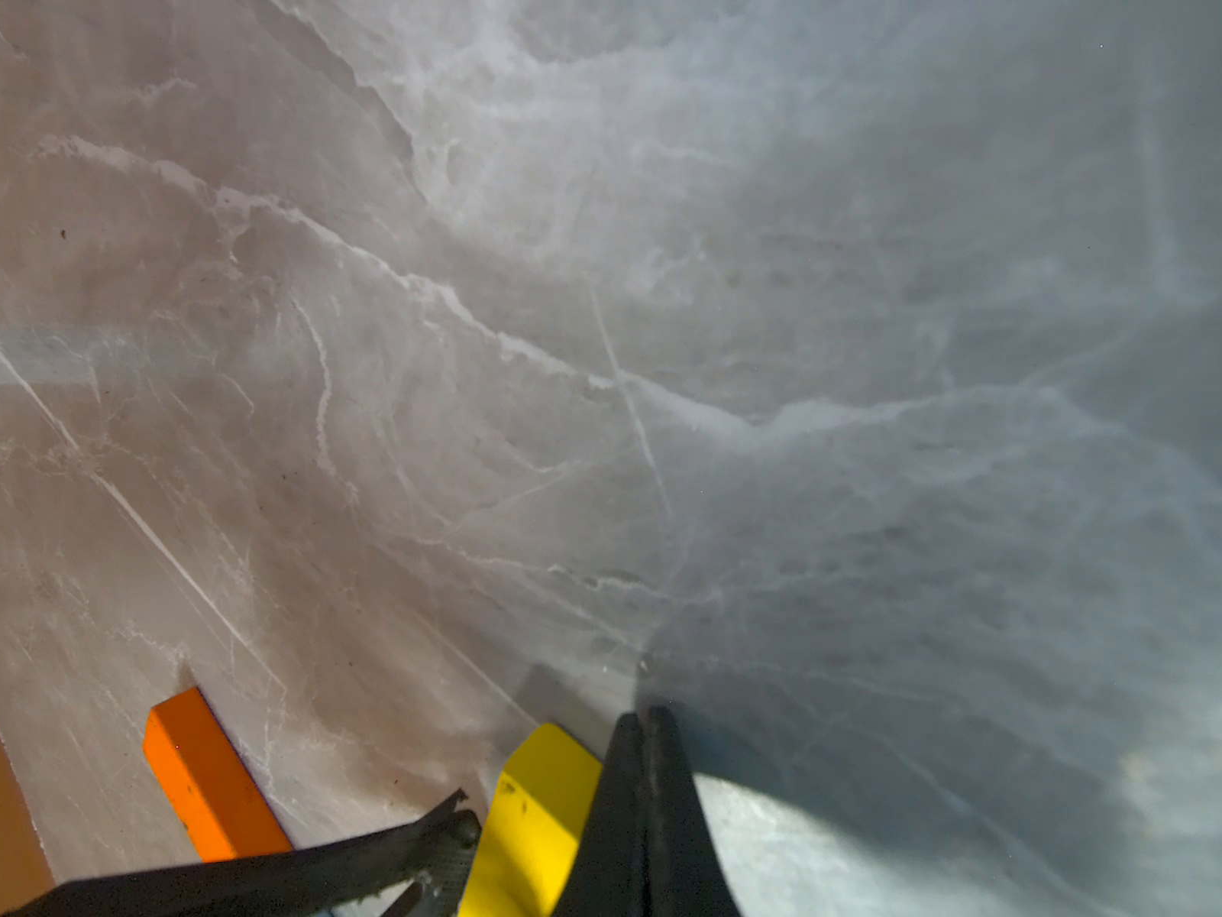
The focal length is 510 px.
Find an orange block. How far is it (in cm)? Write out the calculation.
Position in the image: (228, 819)
Edge pixels: (174, 807), (243, 766)
Span in the image = √((243 - 174)² + (807 - 766)²) = 80 px
True span ≈ 2.8 cm
Depth = focal length · true span / span in the image = 510 · 2.8 / 80 = 17.9 cm
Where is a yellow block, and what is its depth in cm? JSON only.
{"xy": [549, 778], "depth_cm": 10.0}
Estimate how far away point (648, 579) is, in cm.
9.3
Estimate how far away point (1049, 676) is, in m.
0.07
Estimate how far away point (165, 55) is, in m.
0.14
